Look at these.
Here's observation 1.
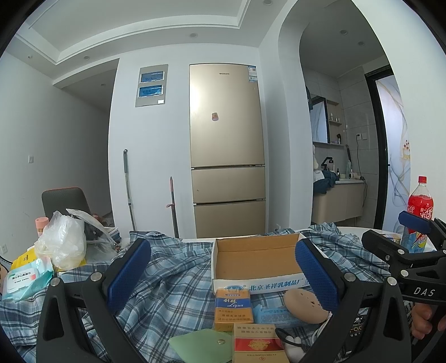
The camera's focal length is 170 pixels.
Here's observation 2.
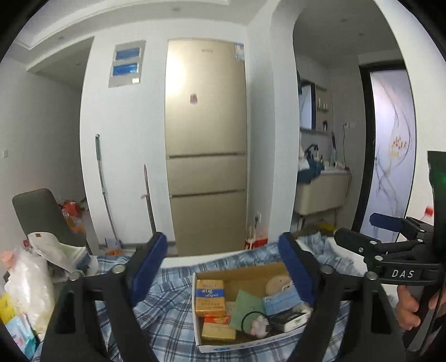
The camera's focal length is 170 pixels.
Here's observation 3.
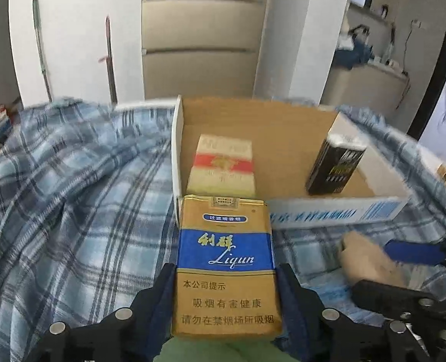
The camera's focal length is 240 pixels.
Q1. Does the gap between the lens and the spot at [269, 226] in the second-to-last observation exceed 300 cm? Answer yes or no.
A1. No.

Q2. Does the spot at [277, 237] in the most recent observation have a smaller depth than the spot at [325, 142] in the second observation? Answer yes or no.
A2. Yes.

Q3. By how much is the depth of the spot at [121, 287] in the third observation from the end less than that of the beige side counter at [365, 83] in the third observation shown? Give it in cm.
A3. 119

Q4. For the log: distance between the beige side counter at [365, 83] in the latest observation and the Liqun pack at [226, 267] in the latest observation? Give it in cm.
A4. 162

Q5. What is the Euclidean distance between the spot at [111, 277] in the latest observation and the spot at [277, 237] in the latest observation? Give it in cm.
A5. 14

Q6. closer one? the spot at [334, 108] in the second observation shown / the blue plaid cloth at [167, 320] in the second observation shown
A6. blue plaid cloth at [167, 320] in the second observation shown

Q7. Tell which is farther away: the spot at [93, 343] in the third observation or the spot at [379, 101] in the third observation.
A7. spot at [379, 101] in the third observation

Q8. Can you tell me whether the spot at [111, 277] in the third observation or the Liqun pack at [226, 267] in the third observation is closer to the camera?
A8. Liqun pack at [226, 267] in the third observation

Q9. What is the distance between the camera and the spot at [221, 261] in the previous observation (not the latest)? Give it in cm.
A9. 43

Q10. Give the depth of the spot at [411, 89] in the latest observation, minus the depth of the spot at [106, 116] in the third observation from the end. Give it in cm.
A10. -180

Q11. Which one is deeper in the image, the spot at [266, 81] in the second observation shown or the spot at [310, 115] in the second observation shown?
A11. spot at [310, 115] in the second observation shown

